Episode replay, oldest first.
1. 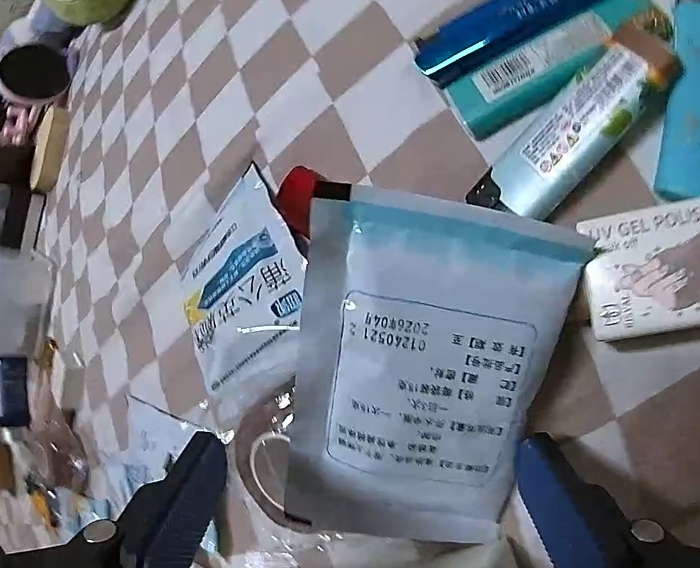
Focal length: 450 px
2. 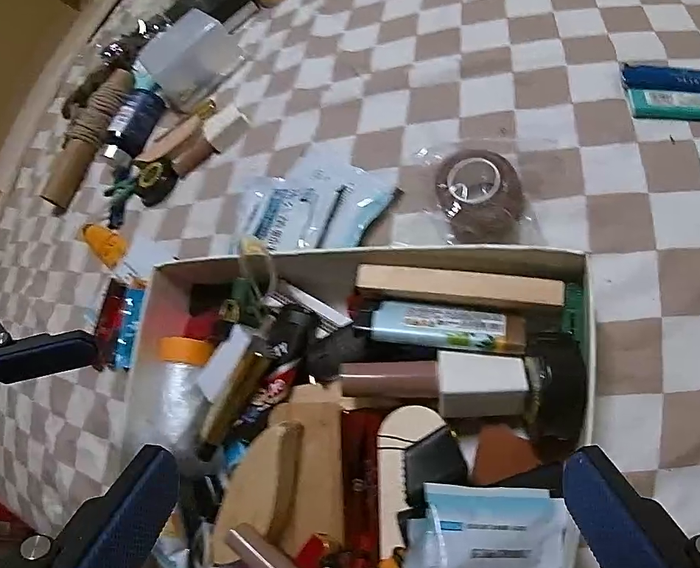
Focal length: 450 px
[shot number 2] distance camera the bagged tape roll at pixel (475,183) 9.5 inches.
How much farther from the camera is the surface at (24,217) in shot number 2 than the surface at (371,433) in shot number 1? 17.5 inches.
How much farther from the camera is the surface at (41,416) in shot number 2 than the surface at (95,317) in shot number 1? 3.0 inches.
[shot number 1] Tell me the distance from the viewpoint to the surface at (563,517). 3.0 inches.
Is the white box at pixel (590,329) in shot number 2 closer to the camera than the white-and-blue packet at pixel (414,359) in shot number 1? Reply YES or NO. NO.
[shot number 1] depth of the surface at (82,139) 14.2 inches.
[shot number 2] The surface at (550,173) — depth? 9.8 inches.
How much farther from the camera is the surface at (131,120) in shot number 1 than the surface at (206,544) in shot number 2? 2.6 inches.
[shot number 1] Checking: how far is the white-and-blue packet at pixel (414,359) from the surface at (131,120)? 11.6 inches.
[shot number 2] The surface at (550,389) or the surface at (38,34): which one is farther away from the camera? The surface at (38,34).
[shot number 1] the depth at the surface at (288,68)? 7.8 inches.
